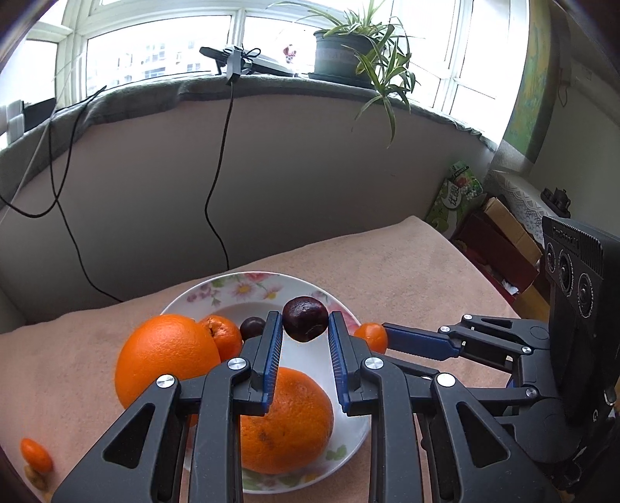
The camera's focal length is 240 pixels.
1. The dark plum at (304, 315) — how wide is it in reality in cm?
2.2 cm
2. Given the dark plum at (304, 315) and the floral white plate, return the one farther from the camera.
the floral white plate
3. Estimate the real-world distance between the floral white plate at (237, 296) and the dark plum at (304, 315). Use cm.
10.5 cm
